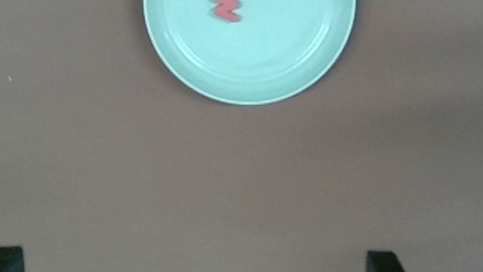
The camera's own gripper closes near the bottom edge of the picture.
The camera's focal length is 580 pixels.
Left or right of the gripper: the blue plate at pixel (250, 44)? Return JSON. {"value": "right"}
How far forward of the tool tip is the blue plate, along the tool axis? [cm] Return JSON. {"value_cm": 41.3}
